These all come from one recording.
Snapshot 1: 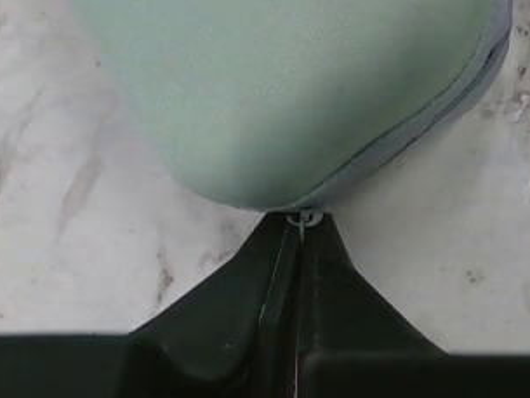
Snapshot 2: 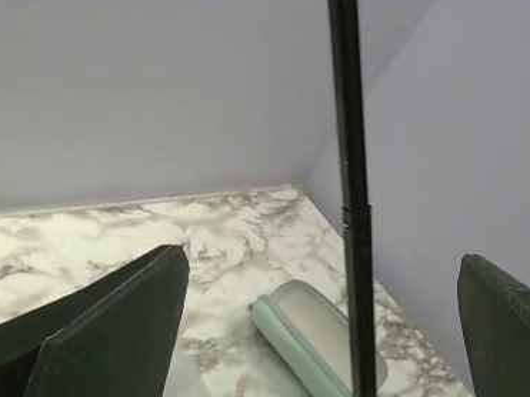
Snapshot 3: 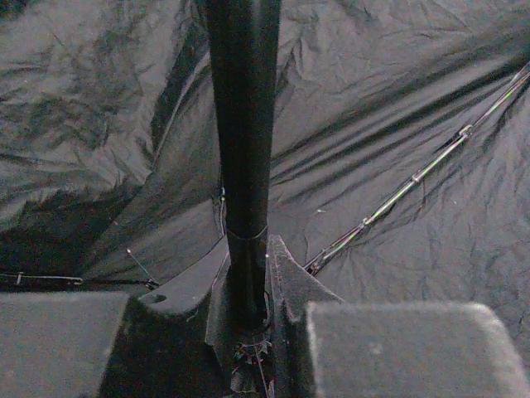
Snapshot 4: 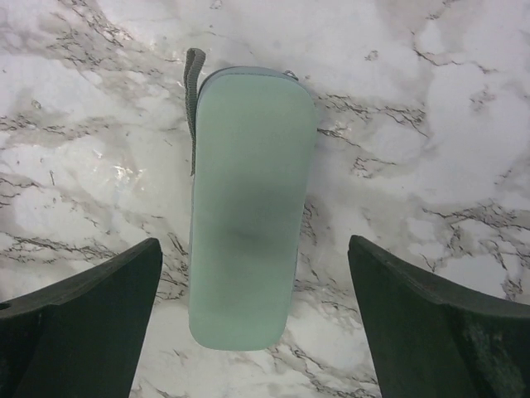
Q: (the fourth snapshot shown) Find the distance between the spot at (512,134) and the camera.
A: 21.6 centimetres
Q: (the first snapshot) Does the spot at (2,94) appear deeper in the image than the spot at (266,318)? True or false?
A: true
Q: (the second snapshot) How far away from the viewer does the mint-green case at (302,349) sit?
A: 66.0 centimetres
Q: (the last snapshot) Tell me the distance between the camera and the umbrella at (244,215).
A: 18.3 centimetres
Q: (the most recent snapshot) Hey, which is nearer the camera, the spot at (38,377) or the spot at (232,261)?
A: the spot at (38,377)
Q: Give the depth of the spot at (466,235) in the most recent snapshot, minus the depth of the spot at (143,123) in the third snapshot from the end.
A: -46.2 centimetres
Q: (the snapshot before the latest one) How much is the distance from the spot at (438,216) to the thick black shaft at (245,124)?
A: 40.7 centimetres
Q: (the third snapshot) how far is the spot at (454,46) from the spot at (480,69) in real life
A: 4.3 centimetres
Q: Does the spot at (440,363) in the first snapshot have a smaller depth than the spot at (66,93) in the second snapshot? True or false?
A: true
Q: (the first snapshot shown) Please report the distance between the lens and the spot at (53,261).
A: 16.5 centimetres
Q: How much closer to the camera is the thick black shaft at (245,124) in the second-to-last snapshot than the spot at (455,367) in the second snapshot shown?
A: 82.5 centimetres
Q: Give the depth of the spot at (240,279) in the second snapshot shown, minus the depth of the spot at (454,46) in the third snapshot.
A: 37.3 centimetres
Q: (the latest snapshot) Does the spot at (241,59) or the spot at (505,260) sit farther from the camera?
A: the spot at (505,260)
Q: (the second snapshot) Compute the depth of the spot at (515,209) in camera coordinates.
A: 81.2 centimetres
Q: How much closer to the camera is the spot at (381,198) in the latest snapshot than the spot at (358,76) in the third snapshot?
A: 18.0 centimetres
